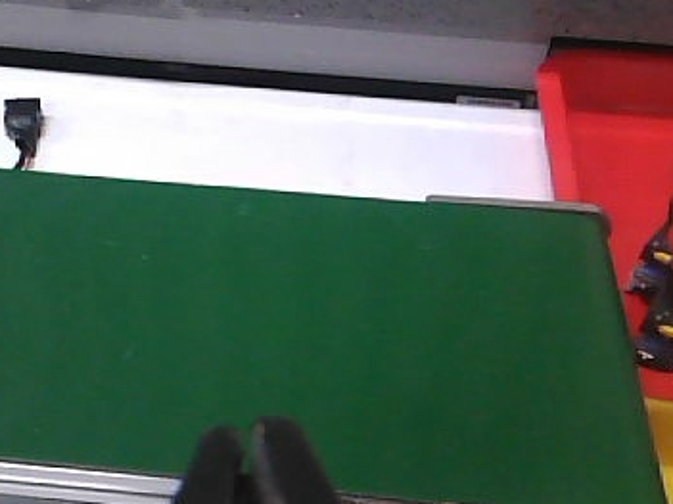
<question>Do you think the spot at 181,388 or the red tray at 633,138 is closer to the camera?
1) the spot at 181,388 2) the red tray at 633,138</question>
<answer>1) the spot at 181,388</answer>
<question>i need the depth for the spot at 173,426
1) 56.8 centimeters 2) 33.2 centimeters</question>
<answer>2) 33.2 centimeters</answer>
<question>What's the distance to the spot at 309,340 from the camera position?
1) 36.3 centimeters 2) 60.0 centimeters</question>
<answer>1) 36.3 centimeters</answer>
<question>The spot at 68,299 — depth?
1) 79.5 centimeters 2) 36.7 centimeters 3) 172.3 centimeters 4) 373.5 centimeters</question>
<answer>2) 36.7 centimeters</answer>
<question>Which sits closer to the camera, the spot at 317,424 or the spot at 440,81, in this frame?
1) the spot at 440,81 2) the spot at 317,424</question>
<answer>2) the spot at 317,424</answer>
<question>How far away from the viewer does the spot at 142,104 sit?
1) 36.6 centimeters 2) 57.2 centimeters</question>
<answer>2) 57.2 centimeters</answer>
